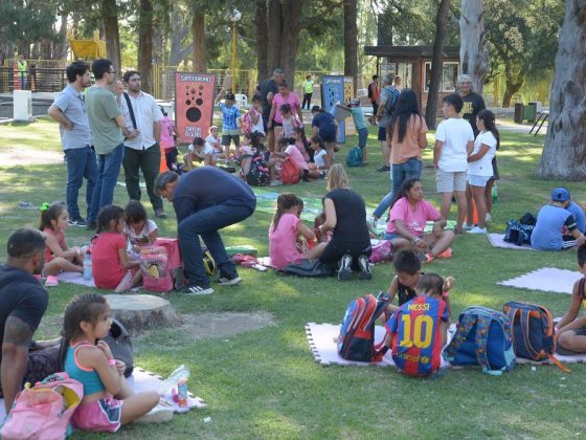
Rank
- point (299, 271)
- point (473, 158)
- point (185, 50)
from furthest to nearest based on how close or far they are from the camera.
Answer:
1. point (185, 50)
2. point (473, 158)
3. point (299, 271)

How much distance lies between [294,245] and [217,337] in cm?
226

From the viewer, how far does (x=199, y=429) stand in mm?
4709

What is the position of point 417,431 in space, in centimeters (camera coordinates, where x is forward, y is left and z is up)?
(471, -68, -116)

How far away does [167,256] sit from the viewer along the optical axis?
7679 millimetres

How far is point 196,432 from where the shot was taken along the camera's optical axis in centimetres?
467

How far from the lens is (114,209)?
25.0 ft

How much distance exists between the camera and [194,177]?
764 cm

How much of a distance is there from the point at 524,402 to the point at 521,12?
147 feet

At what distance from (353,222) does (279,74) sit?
1045 centimetres

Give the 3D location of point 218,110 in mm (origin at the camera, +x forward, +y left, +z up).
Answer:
(34225, 2966, 4340)

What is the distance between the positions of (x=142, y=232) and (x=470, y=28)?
501 inches

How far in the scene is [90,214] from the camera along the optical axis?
10408 millimetres

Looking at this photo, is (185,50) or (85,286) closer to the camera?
(85,286)

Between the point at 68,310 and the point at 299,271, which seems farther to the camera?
the point at 299,271

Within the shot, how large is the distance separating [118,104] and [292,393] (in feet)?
20.5

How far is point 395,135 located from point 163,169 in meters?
5.54

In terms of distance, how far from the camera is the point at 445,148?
406 inches

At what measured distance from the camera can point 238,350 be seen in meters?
6.10

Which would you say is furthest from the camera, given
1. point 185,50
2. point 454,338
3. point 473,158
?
point 185,50

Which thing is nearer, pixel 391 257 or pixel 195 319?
pixel 195 319

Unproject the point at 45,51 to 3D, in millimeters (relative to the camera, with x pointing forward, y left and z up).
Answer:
(55206, 15716, 10675)

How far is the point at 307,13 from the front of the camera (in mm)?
30018
